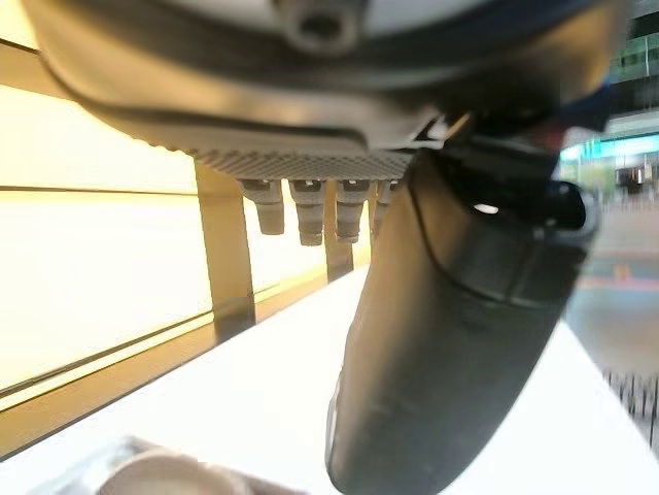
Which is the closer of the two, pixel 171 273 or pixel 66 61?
pixel 66 61

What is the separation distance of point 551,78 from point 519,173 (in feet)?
0.047

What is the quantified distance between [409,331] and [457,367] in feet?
0.037

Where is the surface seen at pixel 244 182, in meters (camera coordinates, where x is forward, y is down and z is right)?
(0.096, -0.024, -0.031)

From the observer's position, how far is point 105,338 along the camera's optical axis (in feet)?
1.634

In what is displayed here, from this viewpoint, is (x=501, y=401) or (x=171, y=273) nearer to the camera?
(x=501, y=401)

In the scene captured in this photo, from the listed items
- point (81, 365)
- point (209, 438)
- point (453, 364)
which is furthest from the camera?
point (81, 365)

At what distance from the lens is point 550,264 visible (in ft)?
0.159

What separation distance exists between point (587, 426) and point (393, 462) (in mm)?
351

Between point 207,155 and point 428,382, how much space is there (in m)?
0.067

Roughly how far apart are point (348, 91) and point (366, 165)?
0.023 meters

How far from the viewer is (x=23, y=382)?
1.309 feet

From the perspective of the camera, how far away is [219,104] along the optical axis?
0.051 meters

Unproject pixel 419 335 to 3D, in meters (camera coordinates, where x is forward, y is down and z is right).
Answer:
(0.061, 0.014, 0.015)

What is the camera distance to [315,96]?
4.9 cm

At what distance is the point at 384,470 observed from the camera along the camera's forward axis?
0.276ft

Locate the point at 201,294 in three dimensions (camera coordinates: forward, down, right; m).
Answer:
(0.662, 0.070, -0.302)

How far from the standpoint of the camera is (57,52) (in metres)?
0.046

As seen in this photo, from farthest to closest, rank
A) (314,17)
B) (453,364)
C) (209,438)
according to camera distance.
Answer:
(209,438) > (453,364) > (314,17)

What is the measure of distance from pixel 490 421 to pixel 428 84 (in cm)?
6.8

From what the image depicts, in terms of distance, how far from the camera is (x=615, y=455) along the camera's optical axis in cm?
27.7

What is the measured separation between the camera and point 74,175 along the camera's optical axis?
1.504 feet
